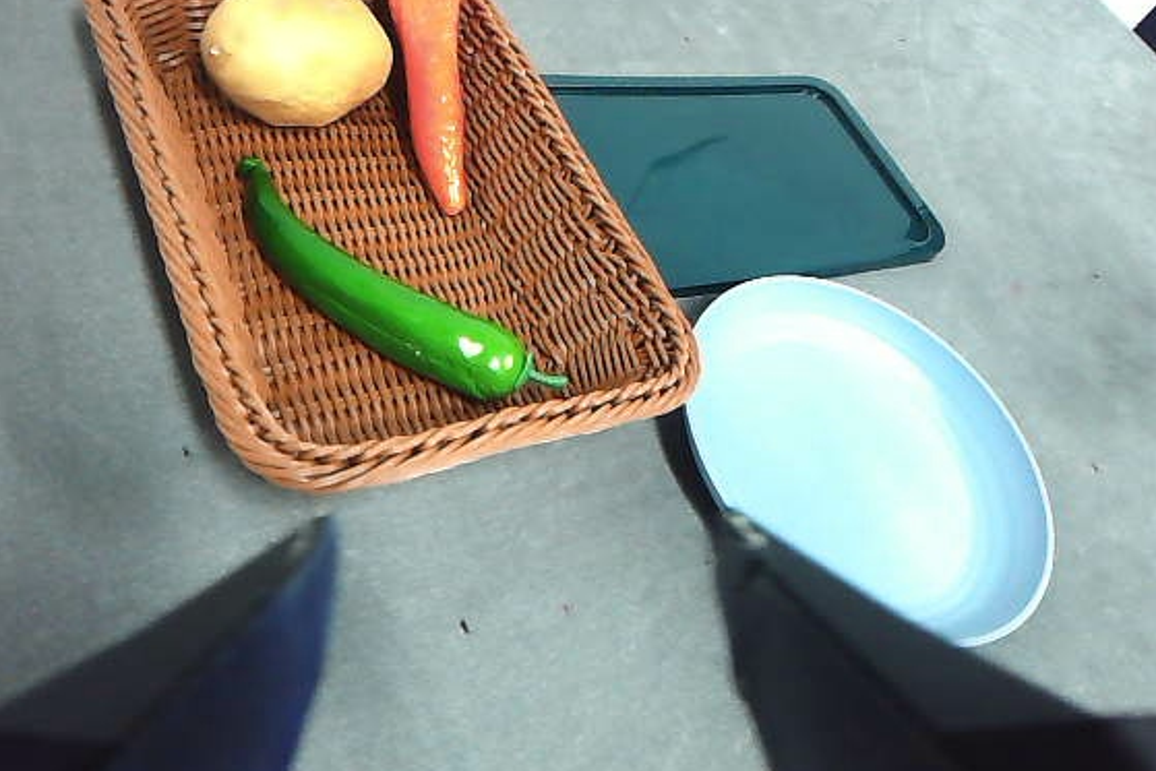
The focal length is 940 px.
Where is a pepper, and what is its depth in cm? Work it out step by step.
Pixel: (385, 298)
Opposite edges: (246, 206), (517, 392)
Size in the image = sqrt((517 - 246)**2 + (392 - 206)**2) = 329 px
True size ~ 14.0 cm
Distance from the camera = focal length * true size / size in the image = 940 * 14.0 / 329 = 40.0 cm
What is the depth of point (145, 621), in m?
0.312
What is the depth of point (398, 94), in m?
0.484
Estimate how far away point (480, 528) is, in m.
0.374
